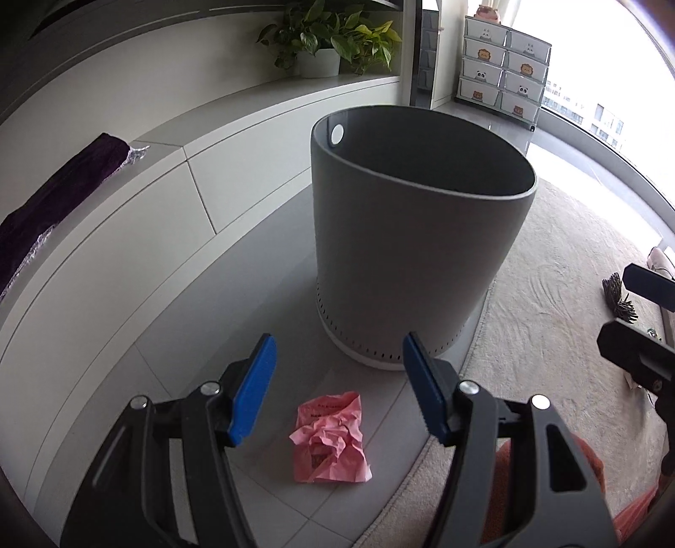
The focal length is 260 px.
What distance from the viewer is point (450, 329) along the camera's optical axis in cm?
27.6

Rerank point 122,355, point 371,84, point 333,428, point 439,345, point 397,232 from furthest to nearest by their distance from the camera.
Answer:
1. point 371,84
2. point 122,355
3. point 439,345
4. point 333,428
5. point 397,232

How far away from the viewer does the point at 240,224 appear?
51.5 cm

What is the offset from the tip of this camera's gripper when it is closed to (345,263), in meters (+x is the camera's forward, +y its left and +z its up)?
(0.098, -0.006, 0.044)

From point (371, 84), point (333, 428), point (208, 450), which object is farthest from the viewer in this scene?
point (371, 84)

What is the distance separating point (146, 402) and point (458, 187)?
0.382 m

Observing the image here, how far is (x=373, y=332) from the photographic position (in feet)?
0.922

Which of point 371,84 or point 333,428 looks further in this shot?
point 371,84

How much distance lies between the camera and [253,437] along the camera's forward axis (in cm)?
28.7

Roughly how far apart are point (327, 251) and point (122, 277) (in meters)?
0.346

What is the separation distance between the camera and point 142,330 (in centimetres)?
37.9

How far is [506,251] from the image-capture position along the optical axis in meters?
0.190

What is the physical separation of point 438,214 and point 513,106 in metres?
2.017

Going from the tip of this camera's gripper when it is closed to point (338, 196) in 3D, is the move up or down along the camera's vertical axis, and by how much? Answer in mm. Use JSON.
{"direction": "up", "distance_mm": 91}

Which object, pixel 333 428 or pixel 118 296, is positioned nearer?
pixel 333 428

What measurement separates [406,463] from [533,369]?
10.21 inches

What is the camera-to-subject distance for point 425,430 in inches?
11.50

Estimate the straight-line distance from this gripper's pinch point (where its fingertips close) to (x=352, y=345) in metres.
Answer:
0.207

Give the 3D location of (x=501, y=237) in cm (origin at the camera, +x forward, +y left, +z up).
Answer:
(16.5, -12.1, 2.7)

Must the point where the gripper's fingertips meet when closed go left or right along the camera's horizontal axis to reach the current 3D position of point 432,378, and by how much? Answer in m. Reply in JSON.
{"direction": "right", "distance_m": 0.033}

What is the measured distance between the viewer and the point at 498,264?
0.203 metres

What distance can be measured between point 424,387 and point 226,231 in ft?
1.628

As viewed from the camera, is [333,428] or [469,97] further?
[469,97]

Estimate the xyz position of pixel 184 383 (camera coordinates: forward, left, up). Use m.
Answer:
(0.328, 0.243, -0.173)

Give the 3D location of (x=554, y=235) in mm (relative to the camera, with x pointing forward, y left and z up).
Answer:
(532, -598, 107)

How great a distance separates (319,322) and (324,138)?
270 millimetres

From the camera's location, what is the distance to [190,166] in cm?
34.9
